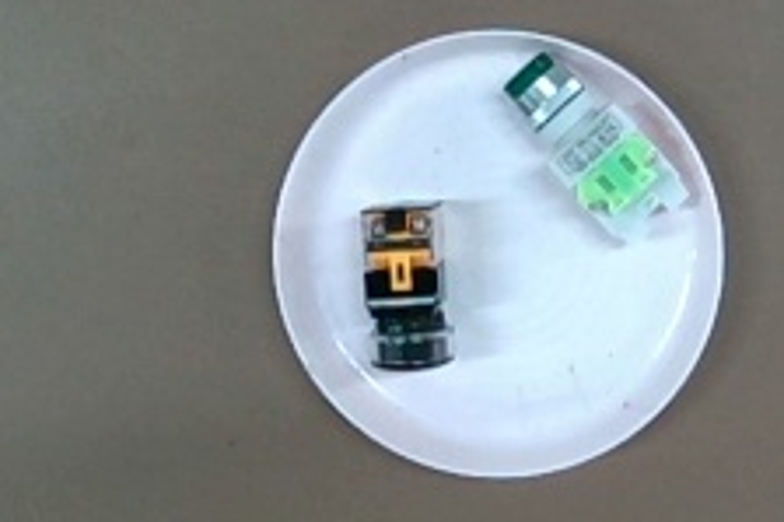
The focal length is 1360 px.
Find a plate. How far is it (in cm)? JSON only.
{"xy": [544, 408], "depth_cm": 57.7}
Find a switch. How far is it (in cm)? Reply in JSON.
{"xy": [407, 289], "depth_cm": 54.3}
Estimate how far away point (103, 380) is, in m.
0.583
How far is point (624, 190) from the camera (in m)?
0.543
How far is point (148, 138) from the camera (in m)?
0.573
